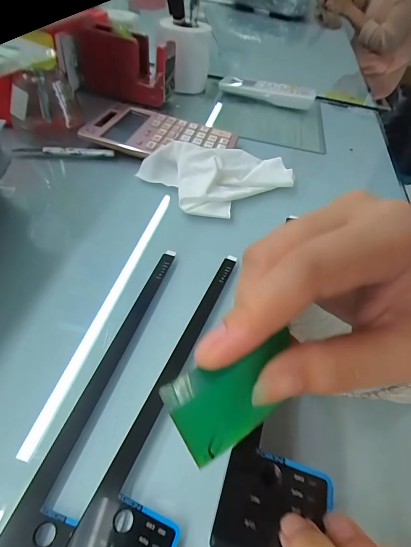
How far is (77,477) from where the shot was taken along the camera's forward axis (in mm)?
169

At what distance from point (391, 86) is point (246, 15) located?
73.6 centimetres

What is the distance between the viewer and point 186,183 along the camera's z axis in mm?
349

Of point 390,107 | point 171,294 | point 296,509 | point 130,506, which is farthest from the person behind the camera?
point 390,107

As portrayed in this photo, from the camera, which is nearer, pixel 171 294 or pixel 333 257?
pixel 333 257

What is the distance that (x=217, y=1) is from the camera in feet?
5.113

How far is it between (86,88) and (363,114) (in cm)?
45.7

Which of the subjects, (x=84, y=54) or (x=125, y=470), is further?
(x=84, y=54)

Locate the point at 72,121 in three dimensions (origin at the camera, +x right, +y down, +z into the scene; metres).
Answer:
(-0.162, -0.185, 0.400)

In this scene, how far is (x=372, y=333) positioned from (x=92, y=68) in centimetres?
52.6

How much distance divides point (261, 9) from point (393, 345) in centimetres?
169.4

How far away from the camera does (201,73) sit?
0.598 metres

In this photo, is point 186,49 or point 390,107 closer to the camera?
point 186,49

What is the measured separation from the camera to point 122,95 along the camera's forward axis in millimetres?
497

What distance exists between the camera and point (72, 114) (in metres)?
0.398

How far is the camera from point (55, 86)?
372mm

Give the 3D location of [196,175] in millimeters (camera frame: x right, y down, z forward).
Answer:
(-9, -104, 348)

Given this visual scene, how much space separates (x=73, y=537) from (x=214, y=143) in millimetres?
388

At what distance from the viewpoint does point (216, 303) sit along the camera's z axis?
256 mm

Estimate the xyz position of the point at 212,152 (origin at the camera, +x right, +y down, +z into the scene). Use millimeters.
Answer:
(7, -130, 353)

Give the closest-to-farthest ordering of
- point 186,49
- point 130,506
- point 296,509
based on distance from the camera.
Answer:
point 296,509 < point 130,506 < point 186,49

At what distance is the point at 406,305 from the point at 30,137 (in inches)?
17.05

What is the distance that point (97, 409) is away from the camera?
0.641 feet
